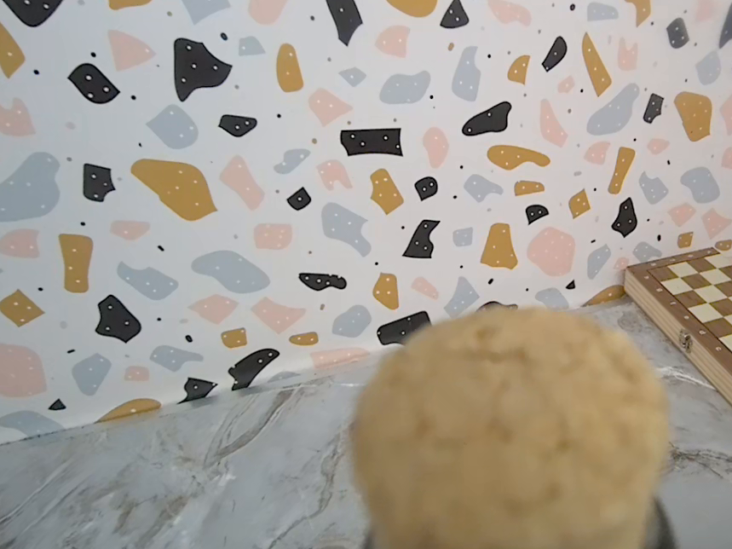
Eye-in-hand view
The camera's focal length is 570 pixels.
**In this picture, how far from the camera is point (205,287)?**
Roughly 0.574 m from the viewpoint.

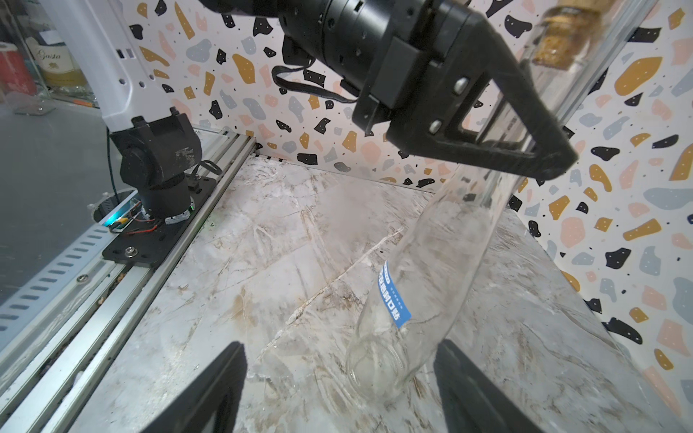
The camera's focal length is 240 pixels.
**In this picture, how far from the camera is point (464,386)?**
Roughly 0.075 m from the viewpoint.

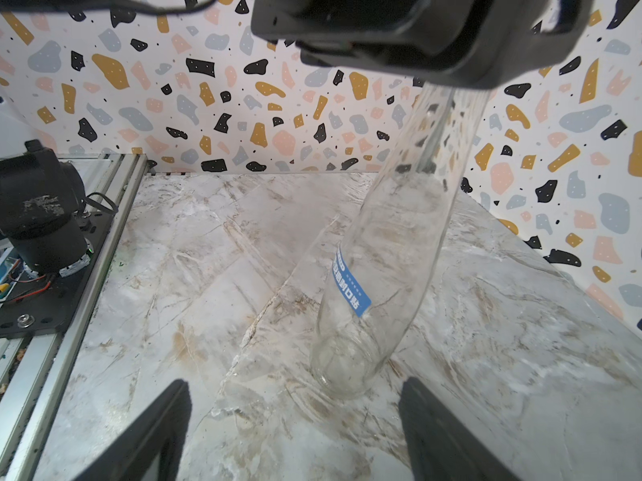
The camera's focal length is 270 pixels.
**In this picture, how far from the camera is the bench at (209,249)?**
Roughly 0.391 m from the viewpoint.

